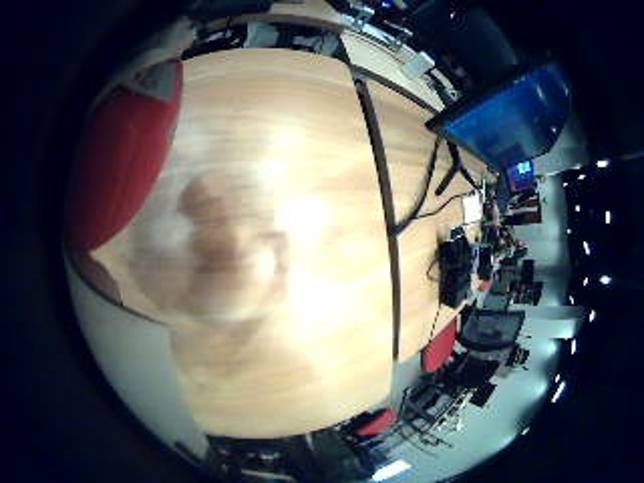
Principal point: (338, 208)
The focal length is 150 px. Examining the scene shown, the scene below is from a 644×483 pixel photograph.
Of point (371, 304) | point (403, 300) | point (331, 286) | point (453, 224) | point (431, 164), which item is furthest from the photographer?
point (453, 224)

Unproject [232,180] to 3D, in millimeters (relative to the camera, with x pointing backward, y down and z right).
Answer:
(-139, -44, -110)

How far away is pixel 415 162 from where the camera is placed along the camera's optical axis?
33.6 cm

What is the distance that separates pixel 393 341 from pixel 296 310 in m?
0.305

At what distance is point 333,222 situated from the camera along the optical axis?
0.183 meters

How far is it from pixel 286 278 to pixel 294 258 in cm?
2.4

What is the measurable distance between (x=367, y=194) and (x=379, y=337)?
223 millimetres

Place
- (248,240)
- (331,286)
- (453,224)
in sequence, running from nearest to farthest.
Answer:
(248,240) → (331,286) → (453,224)

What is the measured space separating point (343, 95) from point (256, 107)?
0.145 m

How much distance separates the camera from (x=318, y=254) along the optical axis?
173mm

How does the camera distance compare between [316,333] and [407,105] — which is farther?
[407,105]

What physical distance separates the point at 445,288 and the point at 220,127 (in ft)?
1.821

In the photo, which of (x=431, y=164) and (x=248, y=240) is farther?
(x=431, y=164)

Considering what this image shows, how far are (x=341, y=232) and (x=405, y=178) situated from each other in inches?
8.81

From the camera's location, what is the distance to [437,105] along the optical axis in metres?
0.478

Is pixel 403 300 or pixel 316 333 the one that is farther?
pixel 403 300

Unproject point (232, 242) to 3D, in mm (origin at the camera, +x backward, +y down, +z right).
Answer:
(-136, 22, -105)

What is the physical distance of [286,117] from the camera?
0.551ft

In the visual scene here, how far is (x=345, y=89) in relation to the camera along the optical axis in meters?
0.212

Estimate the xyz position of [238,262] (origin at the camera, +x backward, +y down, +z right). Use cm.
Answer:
(-13.6, 4.3, -9.9)

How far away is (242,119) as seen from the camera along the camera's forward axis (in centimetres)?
14.4

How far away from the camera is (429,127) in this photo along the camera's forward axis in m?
0.181

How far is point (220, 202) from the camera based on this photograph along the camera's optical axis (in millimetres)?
133
